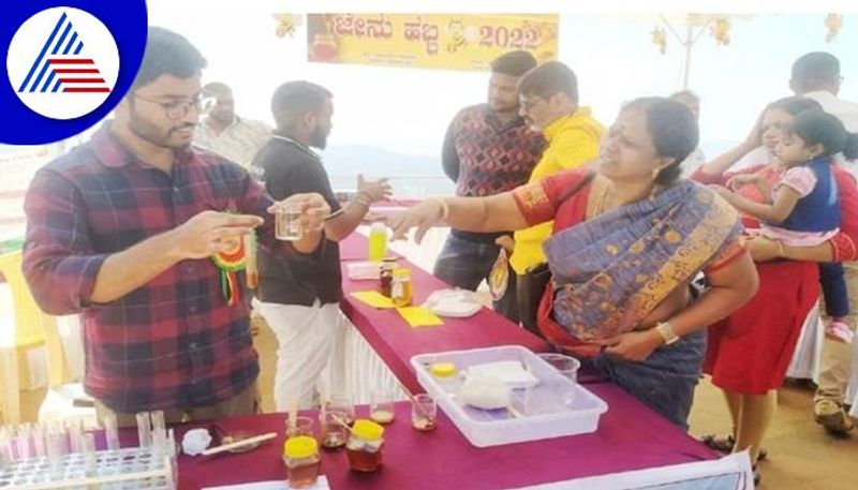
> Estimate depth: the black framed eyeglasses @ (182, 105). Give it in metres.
around 1.86 metres
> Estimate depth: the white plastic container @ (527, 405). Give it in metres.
around 1.91 metres
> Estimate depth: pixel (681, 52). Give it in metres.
around 4.16 metres
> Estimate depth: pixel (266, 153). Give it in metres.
around 2.57 metres
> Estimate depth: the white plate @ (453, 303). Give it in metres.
around 2.60 metres
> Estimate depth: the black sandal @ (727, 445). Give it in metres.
around 3.05 metres
